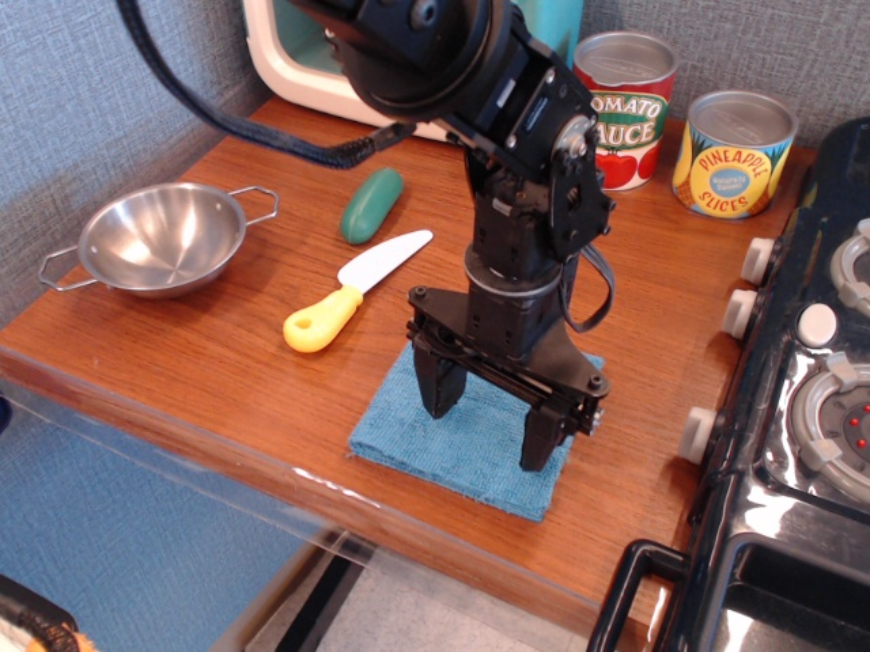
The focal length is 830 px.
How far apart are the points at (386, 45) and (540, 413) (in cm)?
19.8
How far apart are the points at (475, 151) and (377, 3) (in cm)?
12.5
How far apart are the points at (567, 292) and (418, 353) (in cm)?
7.4
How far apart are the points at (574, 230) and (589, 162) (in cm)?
2.9
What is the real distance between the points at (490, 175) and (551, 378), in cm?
9.0
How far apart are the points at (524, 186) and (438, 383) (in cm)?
12.0
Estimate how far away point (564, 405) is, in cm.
35.4
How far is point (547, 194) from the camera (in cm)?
30.5
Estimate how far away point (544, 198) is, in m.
0.303
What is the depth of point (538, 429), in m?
0.362
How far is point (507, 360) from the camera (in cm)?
35.2
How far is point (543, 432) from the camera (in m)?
0.361
